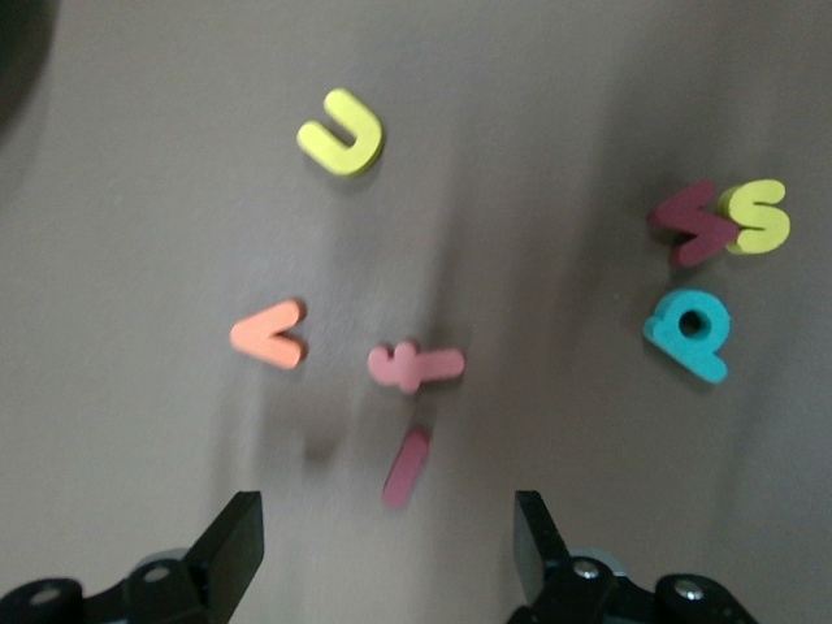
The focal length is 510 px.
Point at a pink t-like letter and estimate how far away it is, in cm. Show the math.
Position in the image: (414, 365)
Opposite edges: (368, 361), (460, 375)
Apparent span = √((460 − 368)² + (375 − 361)²) = 93 px
Real span ≈ 3.2 cm
Depth = focal length × real span ÷ apparent span = 510 × 3.2 ÷ 93 = 17.5 cm
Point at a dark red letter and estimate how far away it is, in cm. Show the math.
Position in the image: (694, 221)
Opposite edges: (673, 195), (711, 255)
Apparent span = √((711 − 673)² + (255 − 195)²) = 71 px
Real span ≈ 2.5 cm
Depth = focal length × real span ÷ apparent span = 510 × 2.5 ÷ 71 = 18.0 cm
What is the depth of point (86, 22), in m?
0.17
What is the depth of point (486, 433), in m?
0.18
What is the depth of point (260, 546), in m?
0.15
